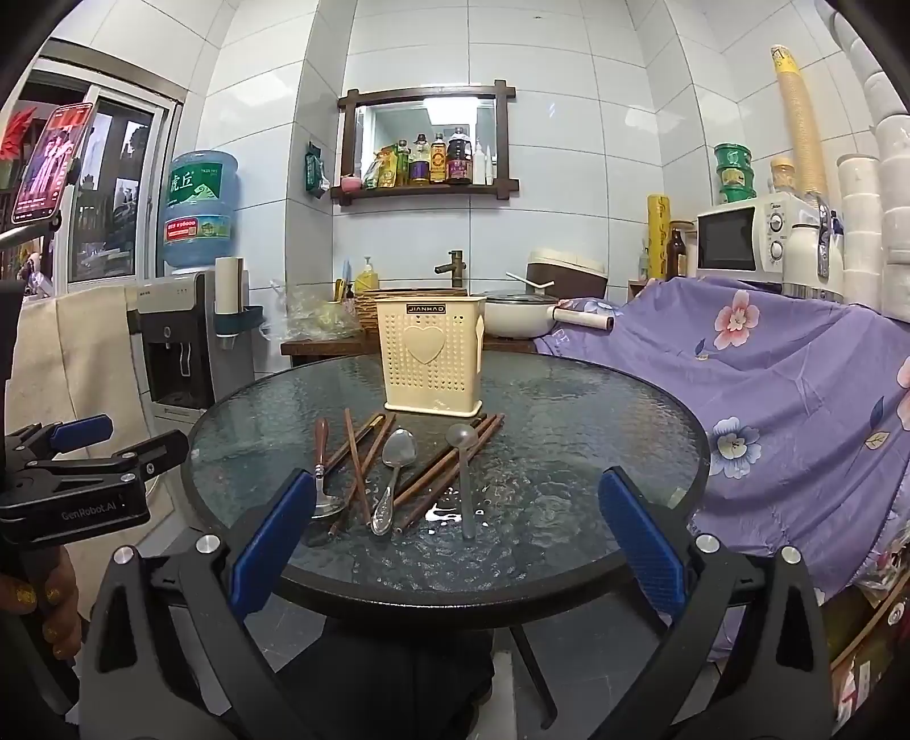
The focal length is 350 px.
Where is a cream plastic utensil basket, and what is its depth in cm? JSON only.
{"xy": [431, 340], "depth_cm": 45.1}
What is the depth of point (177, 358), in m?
0.853
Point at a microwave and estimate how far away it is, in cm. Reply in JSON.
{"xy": [737, 229], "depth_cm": 71.2}
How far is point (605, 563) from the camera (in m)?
0.194
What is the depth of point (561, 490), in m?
0.295
